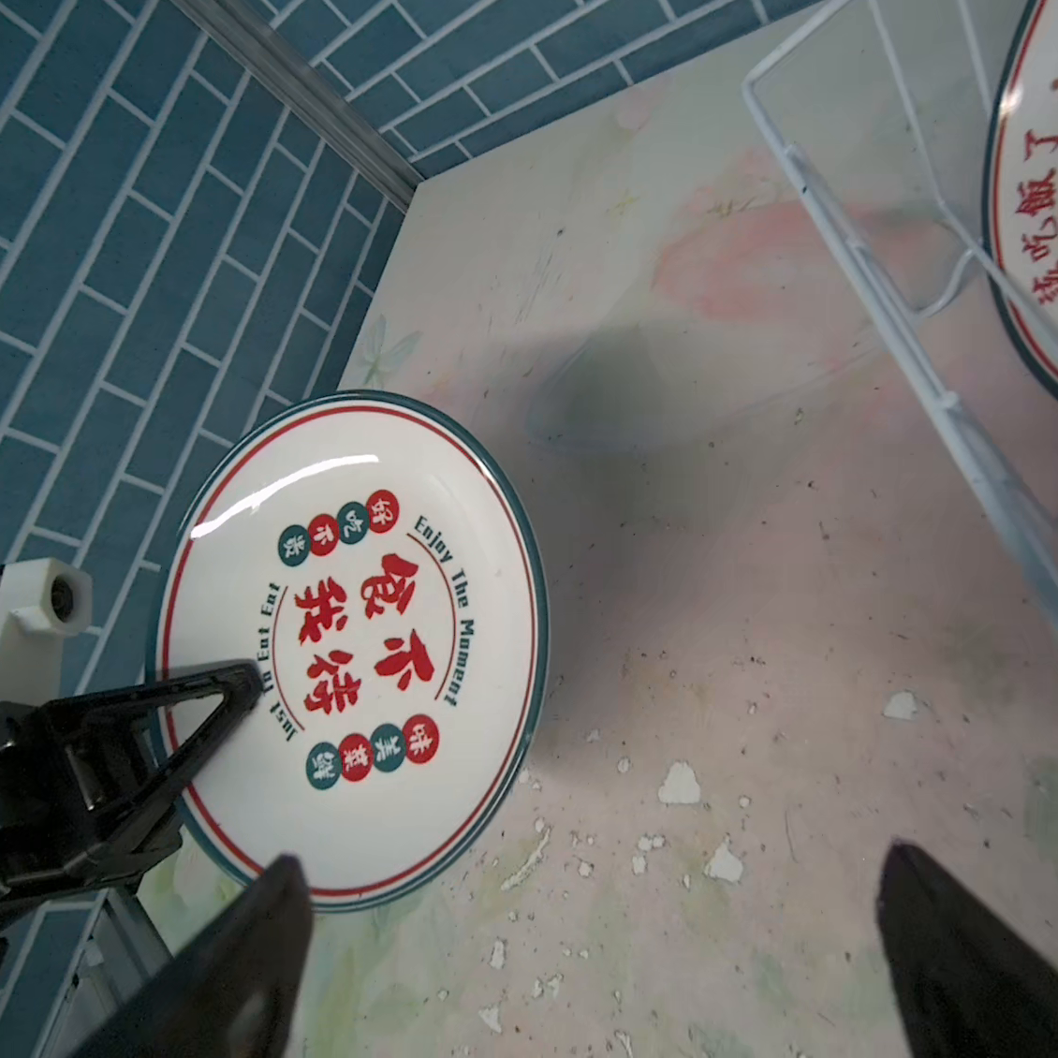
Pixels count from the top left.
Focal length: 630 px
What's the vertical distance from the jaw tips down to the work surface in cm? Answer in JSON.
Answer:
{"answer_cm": 18.9}
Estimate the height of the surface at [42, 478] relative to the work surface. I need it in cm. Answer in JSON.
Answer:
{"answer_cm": 17.3}
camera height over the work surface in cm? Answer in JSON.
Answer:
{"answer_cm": 27.5}
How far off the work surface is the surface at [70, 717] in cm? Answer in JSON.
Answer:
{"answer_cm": 18.8}
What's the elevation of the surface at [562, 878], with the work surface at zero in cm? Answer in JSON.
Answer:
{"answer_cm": 0.0}
